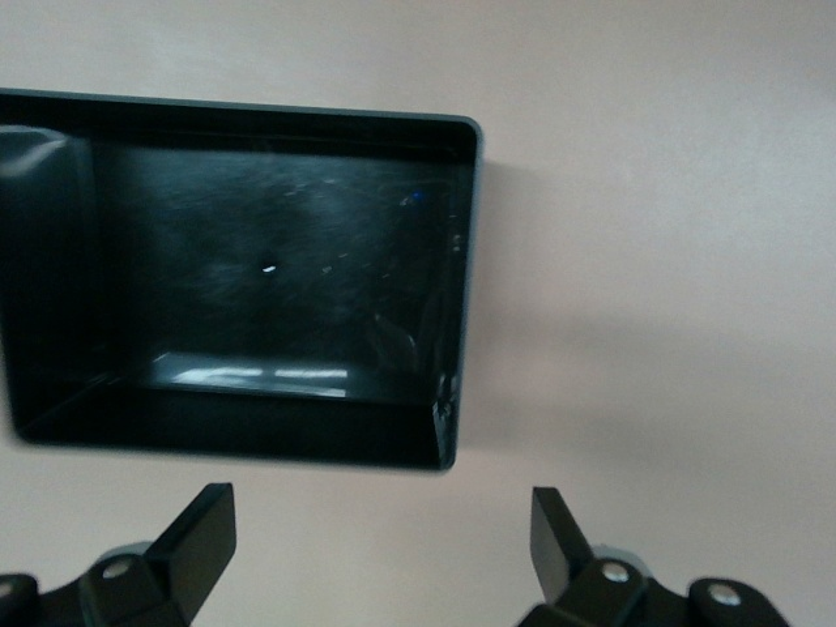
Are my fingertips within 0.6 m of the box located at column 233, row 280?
Yep
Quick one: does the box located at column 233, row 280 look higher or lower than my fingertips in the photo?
Higher
